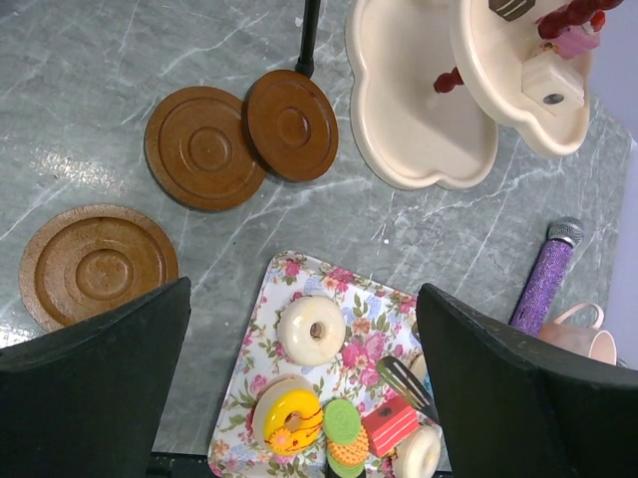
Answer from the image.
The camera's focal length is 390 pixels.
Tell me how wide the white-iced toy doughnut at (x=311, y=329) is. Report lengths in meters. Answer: 0.066 metres
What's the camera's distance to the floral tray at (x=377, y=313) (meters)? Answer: 0.451 metres
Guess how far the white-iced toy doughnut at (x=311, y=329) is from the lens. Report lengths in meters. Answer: 0.390 metres
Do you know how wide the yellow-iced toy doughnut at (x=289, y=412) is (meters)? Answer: 0.065 metres
